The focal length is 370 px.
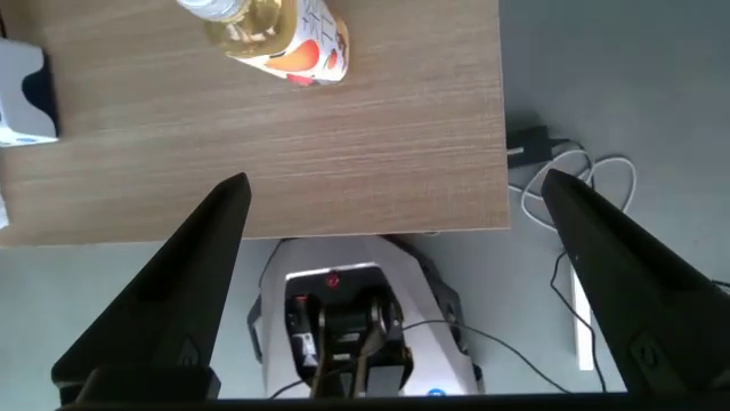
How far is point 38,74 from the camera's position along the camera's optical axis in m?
0.428

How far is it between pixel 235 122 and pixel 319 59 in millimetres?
143

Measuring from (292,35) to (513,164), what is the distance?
0.859 metres

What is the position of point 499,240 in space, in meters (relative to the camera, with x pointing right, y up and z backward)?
(0.360, -0.096, -1.001)

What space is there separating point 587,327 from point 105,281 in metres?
1.619

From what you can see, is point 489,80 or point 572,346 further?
point 572,346

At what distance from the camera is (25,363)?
154.5 cm

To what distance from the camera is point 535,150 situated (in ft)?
3.156

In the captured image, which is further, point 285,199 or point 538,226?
point 538,226

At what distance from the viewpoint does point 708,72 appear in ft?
2.930

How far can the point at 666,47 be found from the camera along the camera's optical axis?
0.909 meters

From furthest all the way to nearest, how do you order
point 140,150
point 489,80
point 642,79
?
1. point 642,79
2. point 140,150
3. point 489,80

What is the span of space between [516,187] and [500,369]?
0.500 meters

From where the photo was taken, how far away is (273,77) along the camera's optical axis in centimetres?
36.9

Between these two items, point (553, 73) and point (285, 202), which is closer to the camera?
point (285, 202)

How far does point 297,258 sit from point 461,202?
0.648 m

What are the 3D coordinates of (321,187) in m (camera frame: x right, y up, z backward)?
(-0.043, 0.017, -0.371)

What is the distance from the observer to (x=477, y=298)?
1018 mm

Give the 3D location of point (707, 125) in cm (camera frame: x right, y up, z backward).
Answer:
(83.0, 19.2, -90.1)

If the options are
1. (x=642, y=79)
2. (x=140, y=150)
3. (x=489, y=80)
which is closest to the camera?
(x=489, y=80)

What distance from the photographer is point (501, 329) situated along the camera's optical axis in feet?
3.334

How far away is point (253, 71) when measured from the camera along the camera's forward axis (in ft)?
1.225

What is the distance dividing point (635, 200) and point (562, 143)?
0.759 ft
